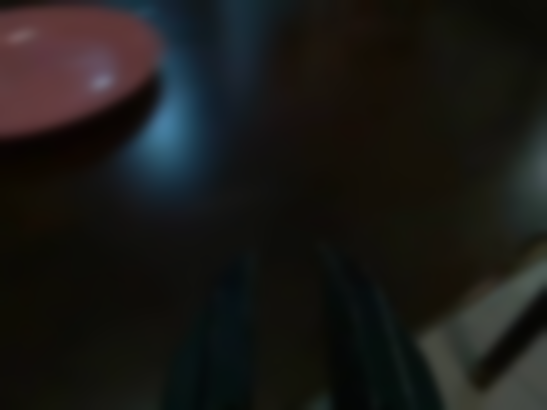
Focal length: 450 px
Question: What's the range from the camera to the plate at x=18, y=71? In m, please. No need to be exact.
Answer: The plate at x=18, y=71 has a depth from the camera of 0.33m.

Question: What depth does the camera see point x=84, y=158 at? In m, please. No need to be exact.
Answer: Along the camera's viewing axis, point x=84, y=158 is 0.27m out.

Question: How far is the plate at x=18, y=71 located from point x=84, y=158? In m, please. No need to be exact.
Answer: The Euclidean distance from the plate at x=18, y=71 to point x=84, y=158 measures 0.12m.

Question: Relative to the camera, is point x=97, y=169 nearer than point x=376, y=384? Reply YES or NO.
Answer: NO

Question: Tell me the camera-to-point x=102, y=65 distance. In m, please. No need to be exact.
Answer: The range from the camera to point x=102, y=65 is 0.34m.

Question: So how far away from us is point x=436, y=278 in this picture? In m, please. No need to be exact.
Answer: Relative to the camera, point x=436, y=278 sits at a depth of 0.23m.

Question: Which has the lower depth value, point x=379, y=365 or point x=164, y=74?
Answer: Point x=379, y=365 and point x=164, y=74 differ in depth, and the closer of them is point x=379, y=365.

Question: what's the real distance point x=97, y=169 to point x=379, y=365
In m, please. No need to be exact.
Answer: The segment joining point x=97, y=169 and point x=379, y=365 has a length of 0.24m.

